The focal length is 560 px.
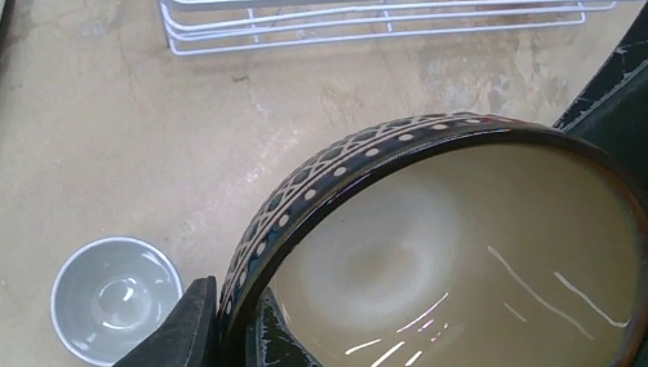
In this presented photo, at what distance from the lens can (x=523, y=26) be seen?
522mm

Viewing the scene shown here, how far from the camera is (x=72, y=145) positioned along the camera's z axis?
379mm

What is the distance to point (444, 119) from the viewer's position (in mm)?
128

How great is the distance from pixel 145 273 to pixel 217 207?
4.07 inches

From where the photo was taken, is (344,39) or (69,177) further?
(344,39)

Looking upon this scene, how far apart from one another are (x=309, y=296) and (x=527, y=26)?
0.439 metres

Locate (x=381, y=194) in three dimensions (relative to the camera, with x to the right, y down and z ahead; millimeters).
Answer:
(16, 3, 163)

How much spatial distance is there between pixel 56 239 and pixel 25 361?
0.265 ft

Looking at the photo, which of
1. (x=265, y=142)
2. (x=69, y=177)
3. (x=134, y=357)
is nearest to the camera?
(x=134, y=357)

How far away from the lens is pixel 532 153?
0.136 metres

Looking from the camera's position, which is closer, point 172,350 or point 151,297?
point 172,350

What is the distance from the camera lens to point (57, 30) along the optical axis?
395 millimetres

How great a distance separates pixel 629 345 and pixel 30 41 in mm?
403

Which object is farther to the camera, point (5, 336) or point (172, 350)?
point (5, 336)

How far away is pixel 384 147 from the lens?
0.375ft

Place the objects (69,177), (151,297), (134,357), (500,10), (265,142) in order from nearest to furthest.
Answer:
(134,357)
(151,297)
(69,177)
(265,142)
(500,10)

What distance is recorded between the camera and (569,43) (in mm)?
539

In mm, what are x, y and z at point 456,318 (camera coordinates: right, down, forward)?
(40, 42, 175)

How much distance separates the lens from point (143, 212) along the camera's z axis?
1.258ft

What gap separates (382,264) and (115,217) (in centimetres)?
26.1

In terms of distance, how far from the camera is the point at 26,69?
0.381 metres

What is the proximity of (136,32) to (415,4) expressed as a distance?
0.781 feet

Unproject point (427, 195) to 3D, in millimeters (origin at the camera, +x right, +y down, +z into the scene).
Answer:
(29, 4, 164)
